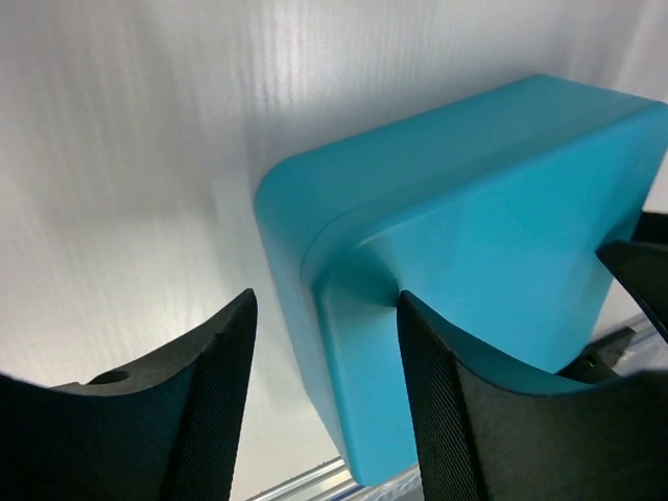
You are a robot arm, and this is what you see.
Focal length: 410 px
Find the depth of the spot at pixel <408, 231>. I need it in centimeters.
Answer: 14
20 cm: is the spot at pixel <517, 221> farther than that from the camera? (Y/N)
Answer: N.
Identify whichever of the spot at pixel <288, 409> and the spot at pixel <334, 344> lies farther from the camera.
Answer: spot at pixel <288, 409>
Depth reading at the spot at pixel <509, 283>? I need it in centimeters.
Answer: 18
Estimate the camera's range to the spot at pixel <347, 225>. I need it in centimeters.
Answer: 13
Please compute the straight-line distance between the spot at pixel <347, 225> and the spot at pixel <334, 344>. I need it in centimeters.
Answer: 5
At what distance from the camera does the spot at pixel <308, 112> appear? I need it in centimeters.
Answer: 17
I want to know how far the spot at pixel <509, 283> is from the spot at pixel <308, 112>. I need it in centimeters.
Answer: 12
